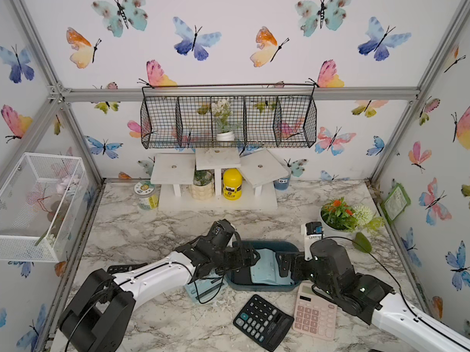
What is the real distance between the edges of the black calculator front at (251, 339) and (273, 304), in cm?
11.6
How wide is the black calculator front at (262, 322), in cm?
14.2
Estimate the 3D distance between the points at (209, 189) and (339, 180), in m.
0.571
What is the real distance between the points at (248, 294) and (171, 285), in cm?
40.5
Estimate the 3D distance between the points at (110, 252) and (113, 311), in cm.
61.8
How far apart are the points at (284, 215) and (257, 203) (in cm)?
11.8
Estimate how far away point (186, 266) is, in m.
0.597
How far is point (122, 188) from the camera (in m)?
1.210
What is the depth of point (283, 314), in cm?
85.2
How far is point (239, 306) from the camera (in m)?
0.892
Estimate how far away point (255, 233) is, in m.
1.064
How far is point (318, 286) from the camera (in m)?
0.654
